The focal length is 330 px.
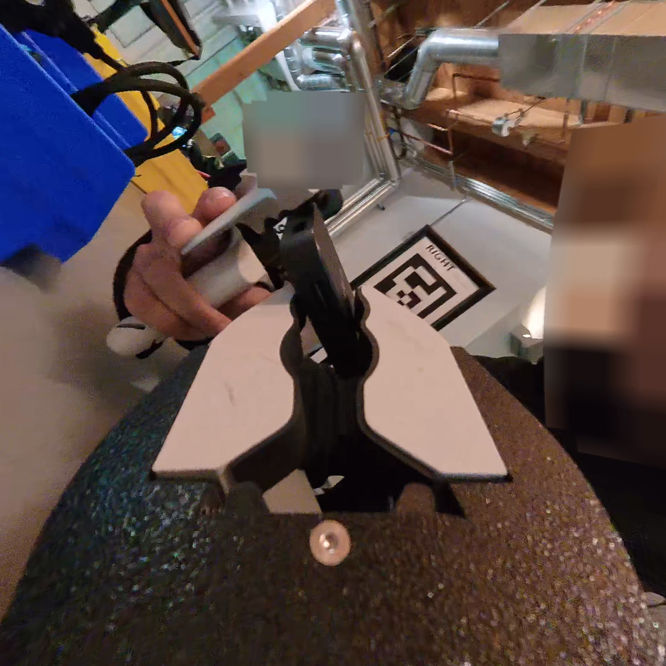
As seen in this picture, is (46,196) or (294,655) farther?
(46,196)

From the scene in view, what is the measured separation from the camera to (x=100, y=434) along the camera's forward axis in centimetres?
18.3

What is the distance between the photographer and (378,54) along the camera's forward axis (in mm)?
3412

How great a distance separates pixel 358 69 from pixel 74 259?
3691 mm

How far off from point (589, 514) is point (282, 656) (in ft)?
0.174

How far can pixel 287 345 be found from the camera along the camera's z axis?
0.096 meters

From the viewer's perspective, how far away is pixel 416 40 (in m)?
3.237

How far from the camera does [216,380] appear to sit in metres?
0.083

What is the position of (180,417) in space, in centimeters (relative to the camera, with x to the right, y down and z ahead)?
(-3.4, 1.8, 7.4)

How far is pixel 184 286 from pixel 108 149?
8.2cm

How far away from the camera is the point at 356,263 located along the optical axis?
3.785 m

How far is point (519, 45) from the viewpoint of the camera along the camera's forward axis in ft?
5.810

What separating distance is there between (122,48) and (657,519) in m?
7.097

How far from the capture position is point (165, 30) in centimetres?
209.8

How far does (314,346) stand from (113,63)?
1.001 ft

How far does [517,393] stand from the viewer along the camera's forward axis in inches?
14.54

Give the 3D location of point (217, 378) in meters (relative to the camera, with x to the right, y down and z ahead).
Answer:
(-0.029, 0.011, 0.083)

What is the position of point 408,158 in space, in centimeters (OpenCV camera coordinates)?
(97.4, -227.7, 416.1)

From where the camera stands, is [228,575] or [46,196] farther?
[46,196]

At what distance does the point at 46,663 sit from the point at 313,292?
0.093 m

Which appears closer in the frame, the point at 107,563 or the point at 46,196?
the point at 107,563
